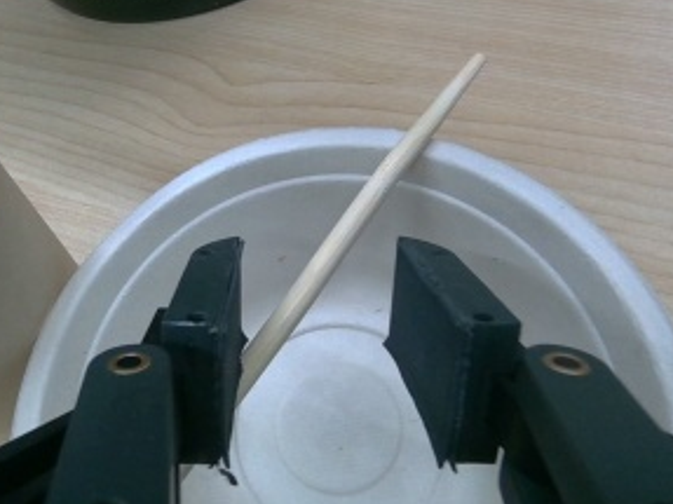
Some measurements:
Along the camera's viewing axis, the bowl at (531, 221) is 12.3 cm out.
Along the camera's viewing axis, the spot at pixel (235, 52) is 22.3 cm out.
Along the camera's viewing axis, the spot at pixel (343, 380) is 15.0 cm out.
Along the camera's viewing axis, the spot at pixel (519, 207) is 12.4 cm out.
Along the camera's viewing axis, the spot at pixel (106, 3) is 23.4 cm out.
